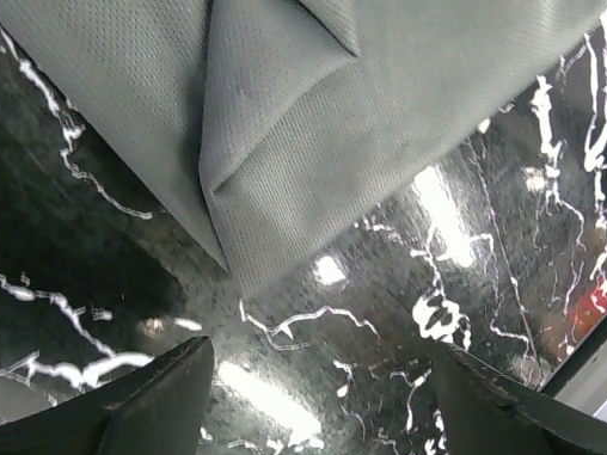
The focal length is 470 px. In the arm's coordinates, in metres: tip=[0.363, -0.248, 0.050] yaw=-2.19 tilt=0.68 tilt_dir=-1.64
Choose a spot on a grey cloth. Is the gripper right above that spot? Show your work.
Grey cloth: pixel (317, 104)
Where the gripper would land: (267, 300)
Gap right in the image: about 0.018 m
Gap up in the image: about 0.069 m
Image right, in the arm's axes = (cos(yaw), sin(yaw)) = (cos(-2.19), sin(-2.19)) = (-0.580, -0.814)
Image up, in the arm's axes = (-sin(yaw), cos(yaw)) = (0.814, -0.580)
Move = gap right * image right + gap up * image up = 0.018 * (-0.580, -0.814) + 0.069 * (0.814, -0.580) = (0.046, -0.055) m
Goal = tip + move = (0.363, -0.248) + (0.046, -0.055) = (0.409, -0.303) m
Length of the move = sqrt(0.046^2 + (-0.055)^2) = 0.072 m
Lined up (within 0.02 m)? 0.072 >= 0.02, so no
